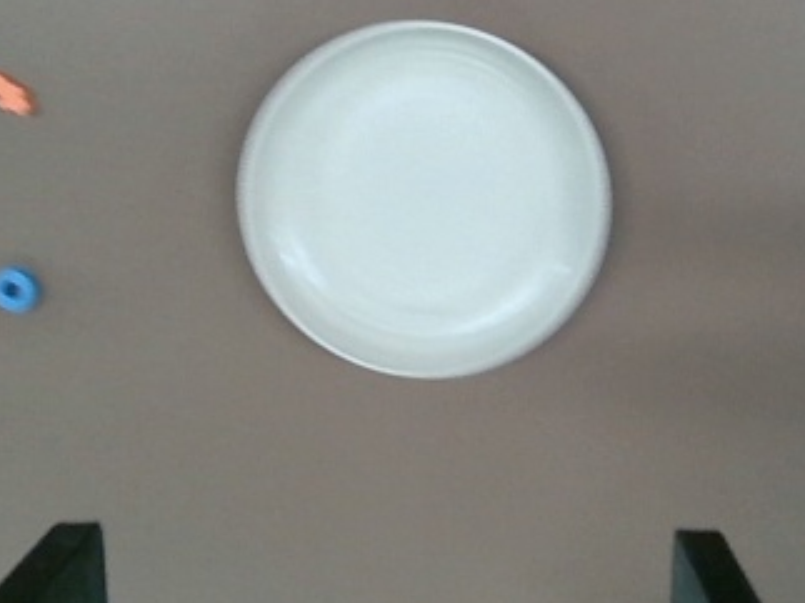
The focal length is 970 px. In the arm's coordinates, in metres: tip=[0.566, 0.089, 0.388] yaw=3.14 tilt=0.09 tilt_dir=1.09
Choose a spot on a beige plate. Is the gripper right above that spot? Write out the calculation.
Beige plate: at (423, 196)
Where the gripper would land: (462, 174)
Offset right in the picture ≈ -0.021 m
Offset up in the picture ≈ -0.012 m
Picture right, in the arm's axes = (cos(yaw), sin(yaw)) = (cos(3.14), sin(3.14)) = (-1.000, 0.002)
Picture up, in the arm's axes = (-sin(yaw), cos(yaw)) = (-0.002, -1.000)
Move = offset right × picture right + offset up × picture up = -0.021 × (-1.000, 0.002) + (-0.012) × (-0.002, -1.000) = (0.021, 0.012) m
Goal = tip + move = (0.566, 0.089) + (0.021, 0.012) = (0.587, 0.101) m
Length of the move = √(0.021² + 0.012²) = 0.024 m
Lined up (within 0.02 m)? 0.024 ≥ 0.02, so no
